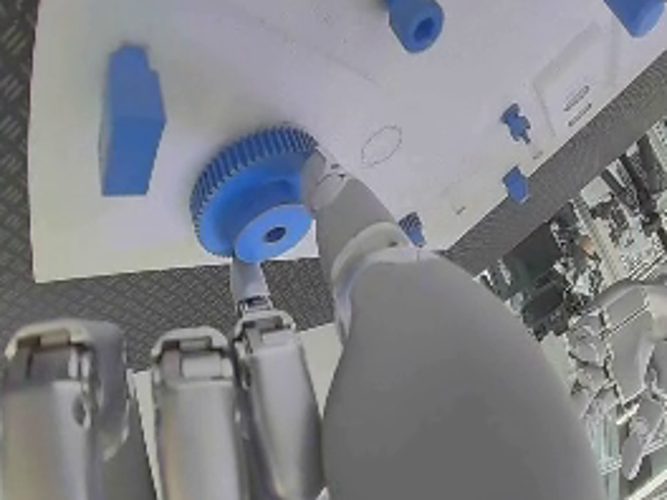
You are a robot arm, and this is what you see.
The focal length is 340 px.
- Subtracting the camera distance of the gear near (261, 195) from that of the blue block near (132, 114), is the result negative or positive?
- negative
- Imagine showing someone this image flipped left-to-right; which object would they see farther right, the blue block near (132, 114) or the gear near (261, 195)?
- the blue block
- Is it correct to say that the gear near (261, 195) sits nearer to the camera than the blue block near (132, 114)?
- no
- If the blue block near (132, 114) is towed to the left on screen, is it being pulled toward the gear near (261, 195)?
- no
